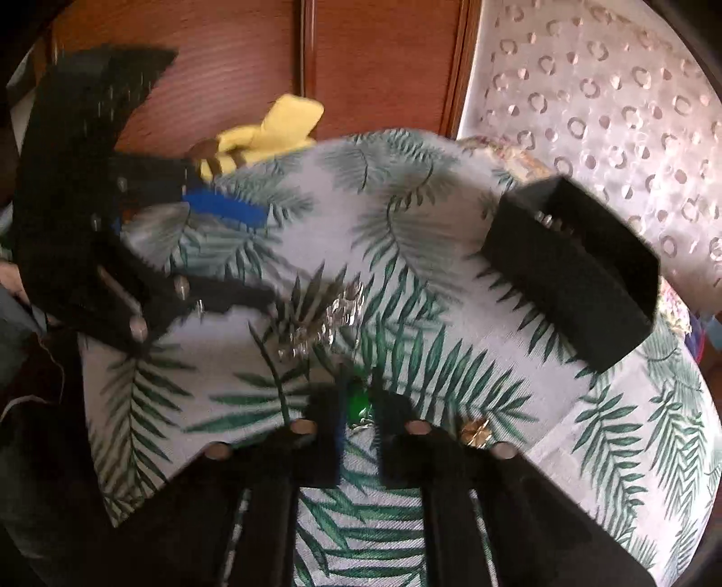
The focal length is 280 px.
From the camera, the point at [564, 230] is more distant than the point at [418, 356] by 6 centimeters.
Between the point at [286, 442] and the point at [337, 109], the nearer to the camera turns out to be the point at [286, 442].
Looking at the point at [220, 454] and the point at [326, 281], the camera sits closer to the point at [220, 454].
